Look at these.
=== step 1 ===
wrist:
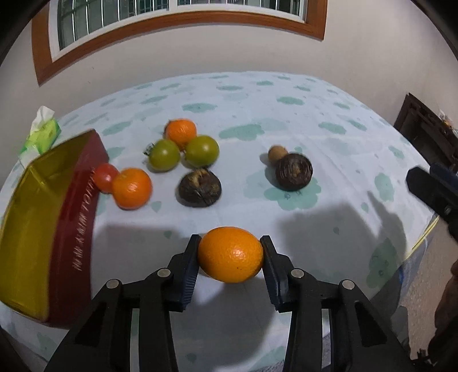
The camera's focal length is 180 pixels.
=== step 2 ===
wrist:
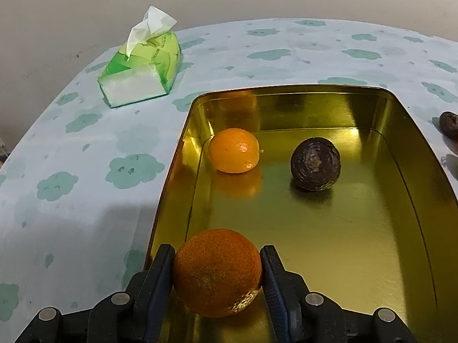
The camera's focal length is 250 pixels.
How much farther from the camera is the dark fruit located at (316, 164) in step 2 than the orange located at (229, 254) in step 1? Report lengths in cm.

7.7 centimeters

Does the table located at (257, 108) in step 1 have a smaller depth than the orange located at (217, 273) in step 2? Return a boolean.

false

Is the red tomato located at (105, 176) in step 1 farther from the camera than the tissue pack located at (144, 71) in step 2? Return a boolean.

false

